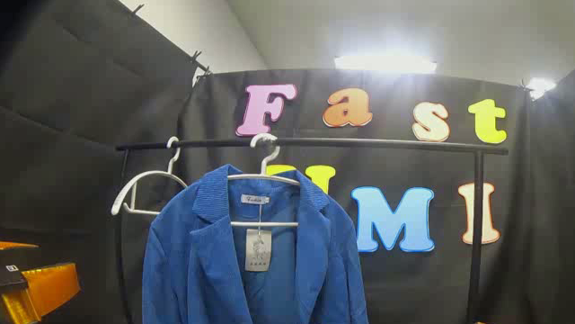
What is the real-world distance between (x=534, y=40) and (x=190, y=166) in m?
3.14

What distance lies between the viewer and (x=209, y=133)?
55.49 inches

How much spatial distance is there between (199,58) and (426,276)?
1866 millimetres

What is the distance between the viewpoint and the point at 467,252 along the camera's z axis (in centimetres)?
90.7

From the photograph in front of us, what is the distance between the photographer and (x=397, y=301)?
2.989ft

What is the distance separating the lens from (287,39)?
298.2 centimetres

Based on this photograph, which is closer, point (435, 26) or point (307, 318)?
point (307, 318)

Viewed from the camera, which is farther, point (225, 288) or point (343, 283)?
point (343, 283)

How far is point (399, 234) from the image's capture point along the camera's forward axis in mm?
1028

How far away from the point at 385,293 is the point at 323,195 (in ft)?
2.21

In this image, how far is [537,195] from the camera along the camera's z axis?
813 mm

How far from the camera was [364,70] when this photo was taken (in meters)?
1.40

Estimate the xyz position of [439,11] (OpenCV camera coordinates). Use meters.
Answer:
(1.197, -1.665, 2.074)

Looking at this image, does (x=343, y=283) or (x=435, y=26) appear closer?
(x=343, y=283)

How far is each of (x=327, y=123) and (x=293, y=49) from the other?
7.397 ft

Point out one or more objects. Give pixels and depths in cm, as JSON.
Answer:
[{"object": "paper tag", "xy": [259, 248], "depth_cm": 52.9}]

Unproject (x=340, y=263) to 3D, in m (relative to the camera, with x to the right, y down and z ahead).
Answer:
(0.098, 0.232, 0.545)

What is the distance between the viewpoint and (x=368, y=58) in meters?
2.90
